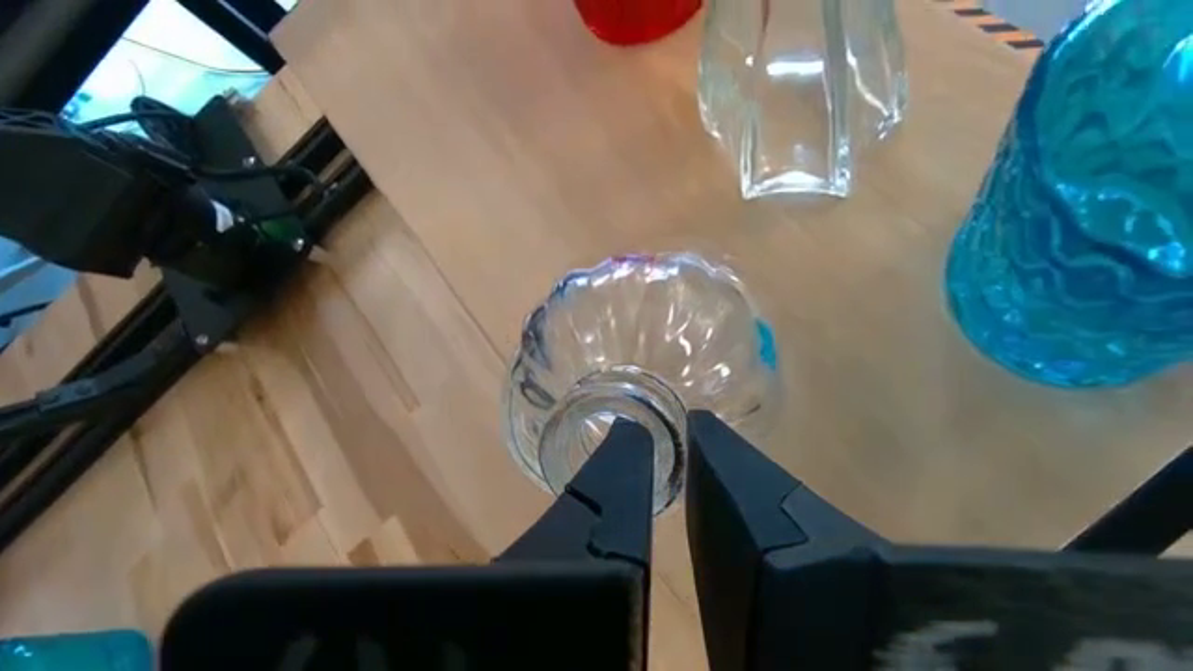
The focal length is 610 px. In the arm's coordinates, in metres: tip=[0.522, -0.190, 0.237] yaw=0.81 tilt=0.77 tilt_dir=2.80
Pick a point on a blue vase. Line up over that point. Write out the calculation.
Blue vase: pixel (1070, 258)
Going straight down, the gripper lands at: (747, 484)
Gap right in the picture ≈ 0.073 m
Gap up in the picture ≈ 0.032 m
Picture right, in the arm's axes = (cos(yaw), sin(yaw)) = (cos(0.81), sin(0.81)) = (0.689, 0.724)
Picture up, in the arm's axes = (-sin(yaw), cos(yaw)) = (-0.724, 0.689)
Move = gap right × picture right + gap up × picture up = 0.073 × (0.689, 0.724) + 0.032 × (-0.724, 0.689) = (0.027, 0.075) m
New position = tip + move = (0.522, -0.190) + (0.027, 0.075) = (0.549, -0.115) m
Length of the move = √(0.027² + 0.075²) = 0.080 m
Lined up before moving (within 0.02 m)? 0.080 ≥ 0.02, so no
